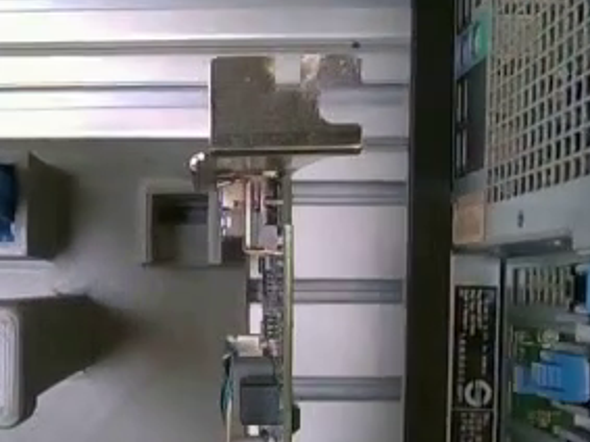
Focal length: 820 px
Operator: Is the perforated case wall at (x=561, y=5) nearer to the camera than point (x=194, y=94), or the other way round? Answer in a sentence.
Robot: The perforated case wall at (x=561, y=5) is in front.
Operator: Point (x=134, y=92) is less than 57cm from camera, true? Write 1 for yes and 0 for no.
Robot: 1
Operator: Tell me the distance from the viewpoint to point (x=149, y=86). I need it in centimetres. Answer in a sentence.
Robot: It's 33.6cm away.
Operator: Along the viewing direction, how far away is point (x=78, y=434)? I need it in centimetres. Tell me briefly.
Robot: About 31.5cm.
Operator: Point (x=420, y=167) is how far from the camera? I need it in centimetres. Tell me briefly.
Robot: Estimated at 32.3cm.
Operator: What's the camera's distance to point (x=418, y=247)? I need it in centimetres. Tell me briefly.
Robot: Close to 32.1cm.
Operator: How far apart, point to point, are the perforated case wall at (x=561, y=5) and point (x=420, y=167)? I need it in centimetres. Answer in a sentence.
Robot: I'd say 10.5cm.
